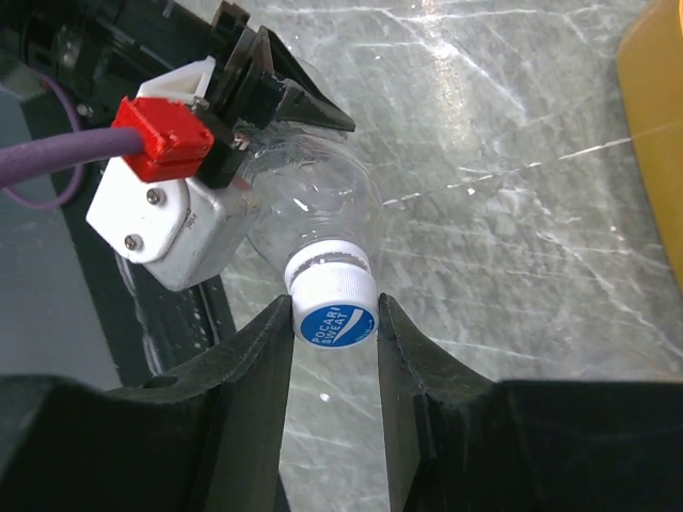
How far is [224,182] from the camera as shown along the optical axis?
13.4 centimetres

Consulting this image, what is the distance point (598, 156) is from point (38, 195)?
550 mm

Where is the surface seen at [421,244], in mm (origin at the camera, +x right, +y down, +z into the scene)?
(65, -8, 382)

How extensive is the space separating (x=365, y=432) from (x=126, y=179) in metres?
0.363

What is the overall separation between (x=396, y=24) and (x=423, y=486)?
14.79 inches

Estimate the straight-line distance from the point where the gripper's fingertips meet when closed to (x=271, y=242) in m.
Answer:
0.042

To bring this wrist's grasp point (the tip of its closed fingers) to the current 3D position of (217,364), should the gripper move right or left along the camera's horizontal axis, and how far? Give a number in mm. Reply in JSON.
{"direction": "left", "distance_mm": 22}

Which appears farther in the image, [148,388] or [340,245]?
[340,245]

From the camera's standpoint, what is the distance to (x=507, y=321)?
0.378 metres

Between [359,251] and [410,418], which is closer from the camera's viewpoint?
[410,418]

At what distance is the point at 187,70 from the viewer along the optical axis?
14.3 centimetres

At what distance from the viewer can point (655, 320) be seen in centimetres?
35.5

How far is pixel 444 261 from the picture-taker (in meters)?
0.381

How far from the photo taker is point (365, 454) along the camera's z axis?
0.423 metres

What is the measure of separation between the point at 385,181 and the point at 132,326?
31.0 centimetres

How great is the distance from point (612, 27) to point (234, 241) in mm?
355

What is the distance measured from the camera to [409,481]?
70 millimetres

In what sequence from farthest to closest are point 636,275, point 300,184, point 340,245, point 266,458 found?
point 636,275, point 300,184, point 340,245, point 266,458

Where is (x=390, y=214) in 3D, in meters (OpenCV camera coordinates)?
(0.037, -0.035, 0.384)

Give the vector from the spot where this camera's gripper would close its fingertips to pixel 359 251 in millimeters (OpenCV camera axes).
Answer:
(9, -19, 1)

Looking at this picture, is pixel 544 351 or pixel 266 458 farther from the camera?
pixel 544 351

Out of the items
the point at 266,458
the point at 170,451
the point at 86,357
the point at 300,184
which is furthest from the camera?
the point at 86,357

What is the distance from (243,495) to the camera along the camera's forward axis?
8.4cm

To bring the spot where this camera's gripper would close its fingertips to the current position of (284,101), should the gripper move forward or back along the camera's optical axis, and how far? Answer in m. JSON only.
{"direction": "forward", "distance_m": 0.026}

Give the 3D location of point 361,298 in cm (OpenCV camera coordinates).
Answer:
(0.4, 1.4, 13.4)

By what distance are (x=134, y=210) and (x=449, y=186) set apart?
28.8 centimetres

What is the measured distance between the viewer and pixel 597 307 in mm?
363
